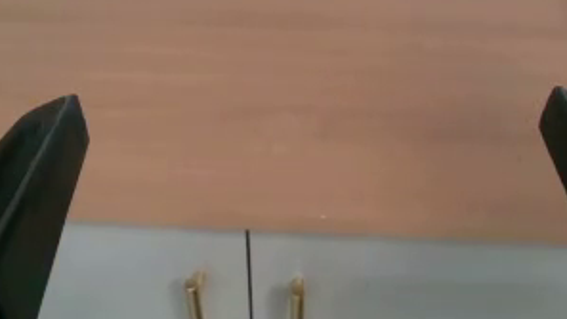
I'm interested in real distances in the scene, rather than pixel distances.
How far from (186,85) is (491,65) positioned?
266 mm

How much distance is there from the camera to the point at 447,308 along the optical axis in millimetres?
493

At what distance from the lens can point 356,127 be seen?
0.48m

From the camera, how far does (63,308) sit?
51.5 cm

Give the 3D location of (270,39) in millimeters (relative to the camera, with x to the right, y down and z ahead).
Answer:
(-13, -110, 569)

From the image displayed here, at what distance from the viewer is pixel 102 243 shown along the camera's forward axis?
43.3cm

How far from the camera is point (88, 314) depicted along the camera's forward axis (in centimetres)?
51.8

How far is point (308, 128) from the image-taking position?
1.551ft

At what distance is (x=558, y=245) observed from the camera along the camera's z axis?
0.41 m

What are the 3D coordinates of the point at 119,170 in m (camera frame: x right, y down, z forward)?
(-0.115, 0.008, 0.433)

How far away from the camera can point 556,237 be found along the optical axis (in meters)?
0.41

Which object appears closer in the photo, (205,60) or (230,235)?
(230,235)

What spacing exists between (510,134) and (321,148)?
146 mm

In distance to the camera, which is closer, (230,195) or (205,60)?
(230,195)

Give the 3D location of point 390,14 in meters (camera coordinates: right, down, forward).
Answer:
(0.105, -0.143, 0.611)

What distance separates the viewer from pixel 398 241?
0.42m

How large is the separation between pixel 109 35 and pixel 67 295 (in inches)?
9.16

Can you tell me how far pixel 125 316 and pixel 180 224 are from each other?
0.16 meters

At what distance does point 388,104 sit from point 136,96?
202 millimetres

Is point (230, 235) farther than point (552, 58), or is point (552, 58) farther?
point (552, 58)

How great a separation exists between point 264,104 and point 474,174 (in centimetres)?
16.7
